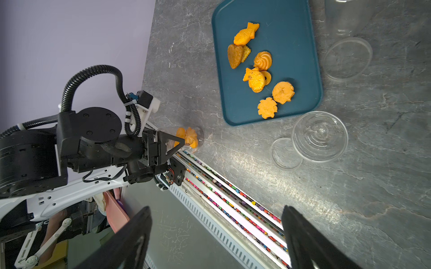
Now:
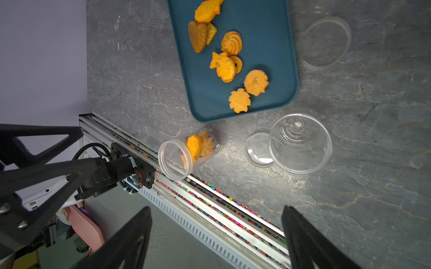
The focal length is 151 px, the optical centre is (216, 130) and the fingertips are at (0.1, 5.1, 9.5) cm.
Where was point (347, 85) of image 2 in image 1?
[371, 95]
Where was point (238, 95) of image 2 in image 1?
[266, 103]
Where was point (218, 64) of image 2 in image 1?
[250, 77]
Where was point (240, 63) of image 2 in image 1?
[270, 76]
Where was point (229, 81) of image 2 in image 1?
[258, 91]
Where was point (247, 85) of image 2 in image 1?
[274, 94]
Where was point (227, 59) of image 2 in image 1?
[258, 73]
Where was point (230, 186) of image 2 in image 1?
[253, 188]
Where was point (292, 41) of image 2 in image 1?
[316, 57]
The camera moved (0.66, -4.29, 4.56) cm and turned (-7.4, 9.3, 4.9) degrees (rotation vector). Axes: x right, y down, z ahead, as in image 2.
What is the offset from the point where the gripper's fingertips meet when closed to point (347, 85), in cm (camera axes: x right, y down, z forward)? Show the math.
Match in image 1: (371, 95)
Lens distortion: small
Corrected for the turn = (371, 95) rotated by (7.4, -9.3, -4.9) degrees = (329, 69)
Disparity in x = 329 - 347 = -18 px
Pixels from centre = 329 - 216 = 113 px
Depth = (focal length · move right - pixels from centre · move ahead) / disparity = (151 · 0.66 - 113 · 4.56) / (-18) = (99.66 - 515.28) / (-18) = -415.62 / (-18) = 23.1 cm
Right of the camera ≈ 20.0 cm
Down from the camera ≈ -6.5 cm
From the fingertips = (right, down, depth) - fingertips = (20.0, -6.5, 23.1) - (0.1, 5.1, 9.5) = (19.9, -11.6, 13.6) cm
Between the fingers? no
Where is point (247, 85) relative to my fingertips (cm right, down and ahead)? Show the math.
Match in image 1: (274, 94)
Lens distortion: small
Corrected for the turn = (274, 94) rotated by (7.4, -9.3, -4.9) degrees = (245, 71)
Disparity in y = 71 - 85 = -14 px
Pixels from centre = 71 - 130 = -59 px
Depth = (focal length · move down - pixels from centre · move ahead) / disparity = (151 · (-4.29) - (-59) · 4.56) / (-14) = (-647.79 - (-269.04)) / (-14) = -378.75 / (-14) = 27.1 cm
Right of the camera ≈ 5.5 cm
Down from the camera ≈ -7.6 cm
From the fingertips = (right, down, depth) - fingertips = (5.5, -7.6, 27.1) - (0.1, 5.1, 9.5) = (5.4, -12.7, 17.6) cm
Between the fingers? no
